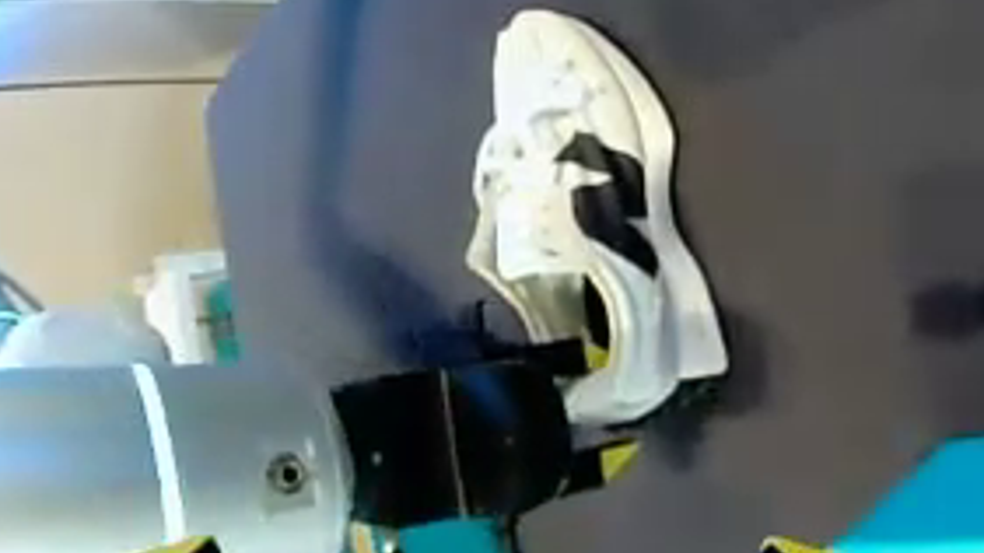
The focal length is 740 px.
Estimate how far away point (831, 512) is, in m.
0.400
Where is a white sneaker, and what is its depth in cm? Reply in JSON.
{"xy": [579, 246], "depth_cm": 41.9}
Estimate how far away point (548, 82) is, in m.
0.447
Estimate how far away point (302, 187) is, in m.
0.937
